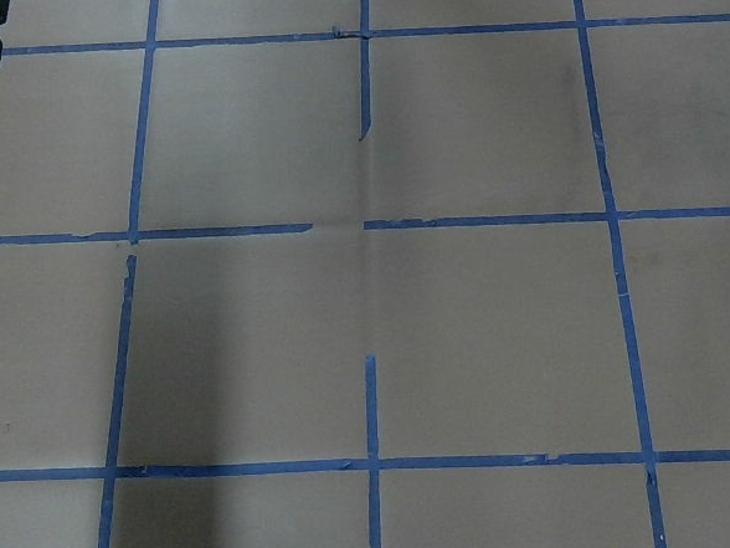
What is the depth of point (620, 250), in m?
0.860
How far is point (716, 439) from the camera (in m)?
0.773
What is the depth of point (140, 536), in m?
0.769
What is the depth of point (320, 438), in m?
0.797
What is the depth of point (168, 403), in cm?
82.3
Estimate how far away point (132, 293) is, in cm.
86.6
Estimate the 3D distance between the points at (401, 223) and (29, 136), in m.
0.421
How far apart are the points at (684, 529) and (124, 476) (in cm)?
49.8
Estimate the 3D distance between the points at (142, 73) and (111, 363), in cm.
33.9
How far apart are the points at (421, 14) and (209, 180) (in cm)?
30.9
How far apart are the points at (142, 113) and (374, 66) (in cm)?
26.1
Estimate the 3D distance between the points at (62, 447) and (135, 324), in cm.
13.2
